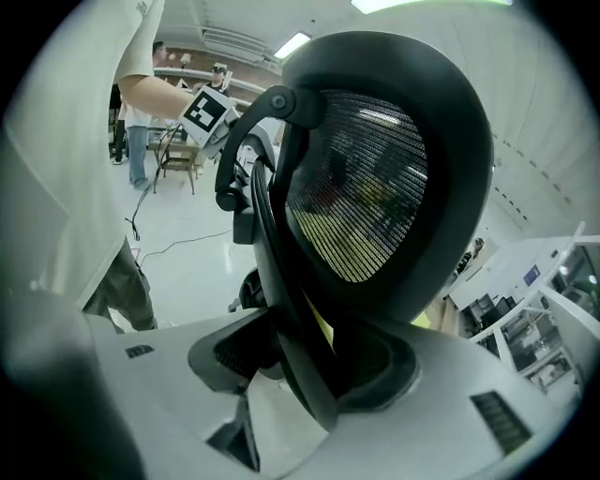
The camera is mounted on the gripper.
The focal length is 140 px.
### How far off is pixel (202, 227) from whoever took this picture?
around 1369 mm

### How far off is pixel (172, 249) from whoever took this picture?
around 1026 mm

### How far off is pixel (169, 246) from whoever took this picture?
around 1024 mm

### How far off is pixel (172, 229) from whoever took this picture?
around 1148 mm

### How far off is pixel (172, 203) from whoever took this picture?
around 1347 mm

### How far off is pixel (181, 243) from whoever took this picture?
around 1120 mm

